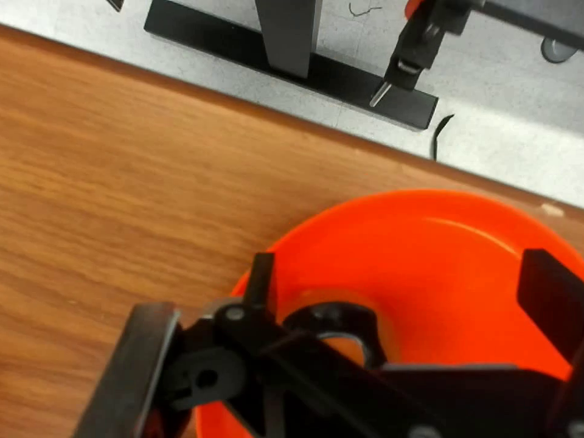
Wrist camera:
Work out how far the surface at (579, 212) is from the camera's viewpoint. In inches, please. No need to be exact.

The surface at (579, 212) sits about 8 inches away.

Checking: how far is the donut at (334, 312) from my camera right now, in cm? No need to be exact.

I'd estimate 18 centimetres.

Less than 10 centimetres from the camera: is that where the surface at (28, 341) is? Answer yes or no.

no

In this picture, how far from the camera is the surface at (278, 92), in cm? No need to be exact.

Around 96 centimetres.

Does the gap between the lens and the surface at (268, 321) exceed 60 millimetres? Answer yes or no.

yes

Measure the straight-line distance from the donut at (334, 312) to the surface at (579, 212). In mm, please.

I'd say 127 millimetres.

